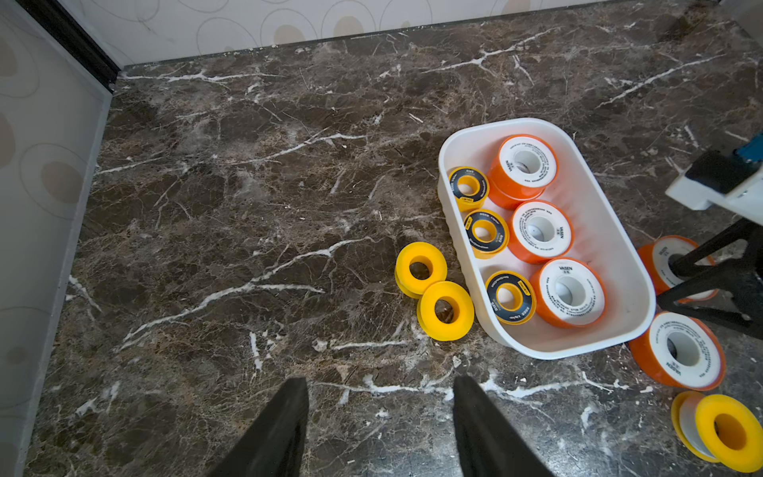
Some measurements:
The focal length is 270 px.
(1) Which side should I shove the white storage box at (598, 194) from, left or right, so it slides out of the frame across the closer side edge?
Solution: left
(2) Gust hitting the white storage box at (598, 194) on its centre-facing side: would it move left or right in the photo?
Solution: right
